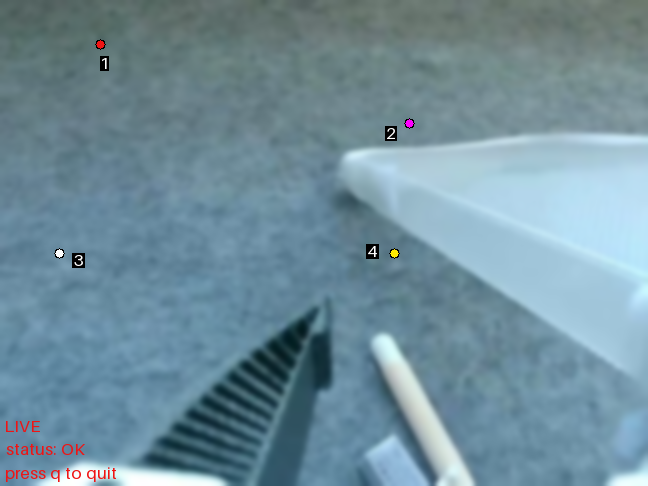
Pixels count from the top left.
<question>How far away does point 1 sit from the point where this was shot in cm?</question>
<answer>36.9cm</answer>
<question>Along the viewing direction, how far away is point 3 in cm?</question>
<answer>27.6cm</answer>
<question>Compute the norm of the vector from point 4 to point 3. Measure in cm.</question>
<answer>16.5cm</answer>
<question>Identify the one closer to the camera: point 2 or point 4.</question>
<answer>Point 4</answer>
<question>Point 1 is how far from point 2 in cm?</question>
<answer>20.9cm</answer>
